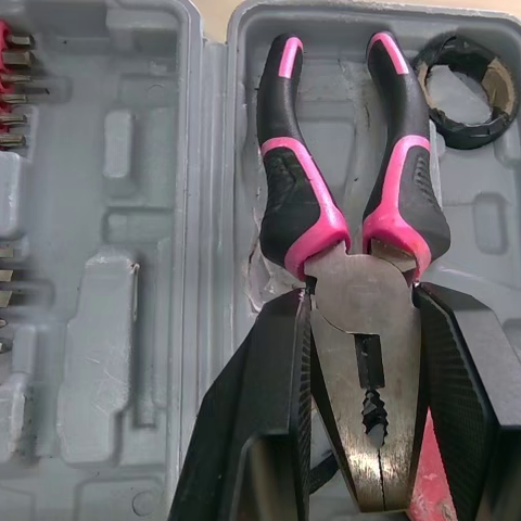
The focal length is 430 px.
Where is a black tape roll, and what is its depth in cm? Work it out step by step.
Location: (455, 51)
Edges: (449, 33), (487, 143)
Span in the image = sqrt((487 - 449)^2 + (143 - 33)^2) = 116 px
Actual span ≈ 4.5 cm
Distance = focal length * actual span / span in the image = 430 * 4.5 / 116 = 16.7 cm
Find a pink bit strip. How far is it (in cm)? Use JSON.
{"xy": [327, 232], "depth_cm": 9.6}
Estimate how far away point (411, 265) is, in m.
0.099
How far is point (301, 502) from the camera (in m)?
0.066
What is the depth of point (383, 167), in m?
0.114
